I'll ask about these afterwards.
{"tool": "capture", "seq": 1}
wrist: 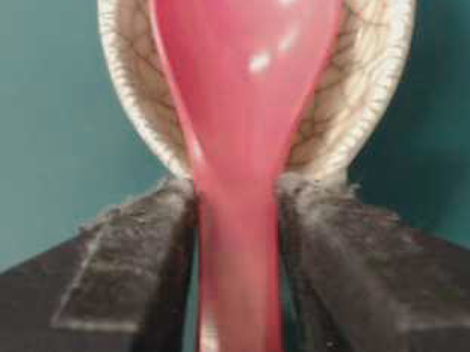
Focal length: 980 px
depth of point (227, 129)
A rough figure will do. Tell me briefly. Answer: 18 cm, roughly.
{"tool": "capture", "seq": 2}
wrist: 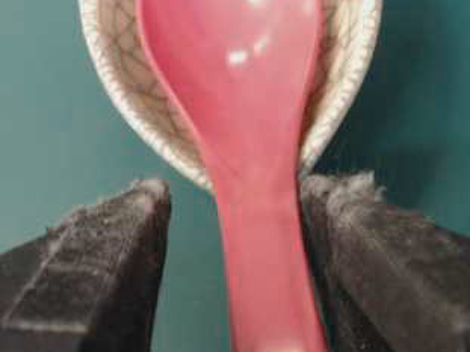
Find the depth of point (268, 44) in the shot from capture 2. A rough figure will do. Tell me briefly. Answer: 19 cm.
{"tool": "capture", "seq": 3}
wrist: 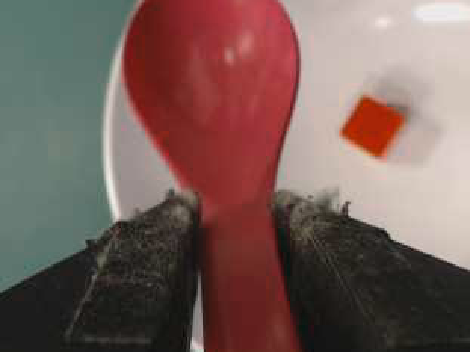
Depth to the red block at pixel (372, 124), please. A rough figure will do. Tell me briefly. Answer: Close to 28 cm.
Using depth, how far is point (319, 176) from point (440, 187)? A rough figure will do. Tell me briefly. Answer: My estimate is 3 cm.
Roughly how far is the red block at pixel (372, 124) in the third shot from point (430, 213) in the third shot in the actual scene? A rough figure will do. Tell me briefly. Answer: approx 3 cm
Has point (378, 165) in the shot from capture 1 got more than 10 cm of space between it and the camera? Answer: yes
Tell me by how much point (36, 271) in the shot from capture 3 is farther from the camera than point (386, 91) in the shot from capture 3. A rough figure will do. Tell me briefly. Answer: 5 cm more distance.
